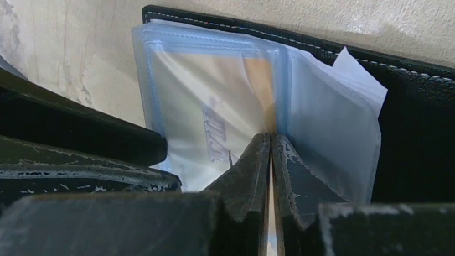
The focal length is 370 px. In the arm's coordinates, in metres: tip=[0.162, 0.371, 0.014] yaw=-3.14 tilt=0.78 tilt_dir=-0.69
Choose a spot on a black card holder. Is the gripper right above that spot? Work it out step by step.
Black card holder: at (452, 108)
Going straight down, the gripper lands at: (283, 138)
Gap right in the image: about 0.062 m
Gap up in the image: about 0.032 m
Image right, in the arm's axes = (cos(yaw), sin(yaw)) = (cos(-3.14), sin(-3.14)) = (-1.000, -0.002)
Image up, in the arm's axes = (-sin(yaw), cos(yaw)) = (0.002, -1.000)
Move = gap right * image right + gap up * image up = 0.062 * (-1.000, -0.002) + 0.032 * (0.002, -1.000) = (-0.062, -0.032) m
New position = tip + move = (0.162, 0.371) + (-0.062, -0.032) = (0.100, 0.339) m
Distance to move = sqrt((-0.062)^2 + (-0.032)^2) = 0.070 m
Lined up (within 0.02 m)? 0.070 >= 0.02, so no
